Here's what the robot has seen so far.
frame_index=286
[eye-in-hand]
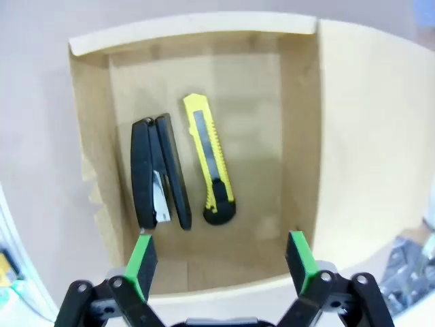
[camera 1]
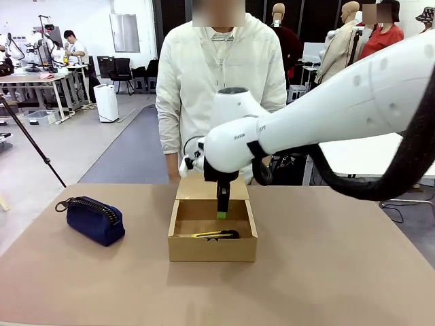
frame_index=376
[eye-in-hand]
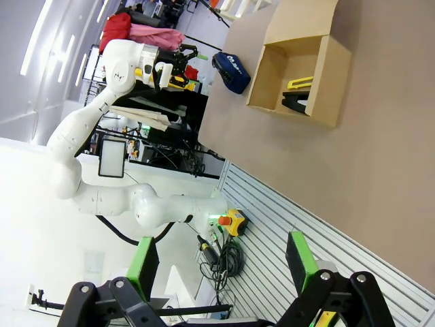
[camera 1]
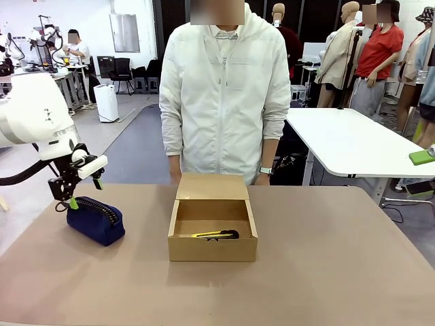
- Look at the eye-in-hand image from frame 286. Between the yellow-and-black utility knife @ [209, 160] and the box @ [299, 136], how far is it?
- 9.3 centimetres
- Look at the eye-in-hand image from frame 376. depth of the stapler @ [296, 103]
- 56.4 centimetres
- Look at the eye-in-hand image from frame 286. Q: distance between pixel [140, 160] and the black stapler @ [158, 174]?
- 2.5 centimetres
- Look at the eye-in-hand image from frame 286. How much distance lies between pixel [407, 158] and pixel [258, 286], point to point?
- 20.3 centimetres
